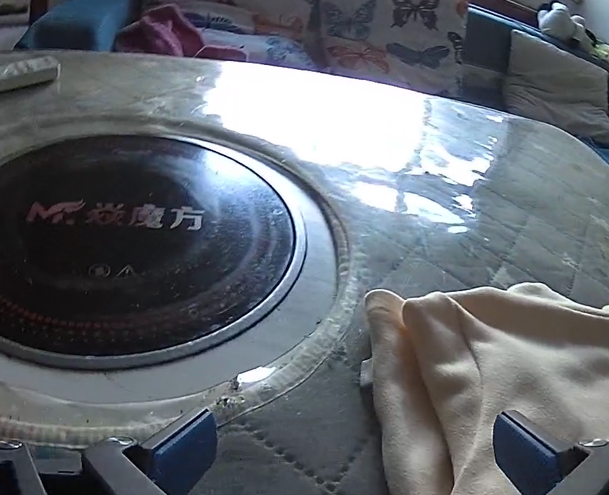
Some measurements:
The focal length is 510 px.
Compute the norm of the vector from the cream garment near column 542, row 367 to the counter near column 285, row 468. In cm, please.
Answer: 13.0 centimetres
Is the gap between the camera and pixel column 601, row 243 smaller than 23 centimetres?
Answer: No
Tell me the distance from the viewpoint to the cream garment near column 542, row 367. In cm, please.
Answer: 21.8 centimetres
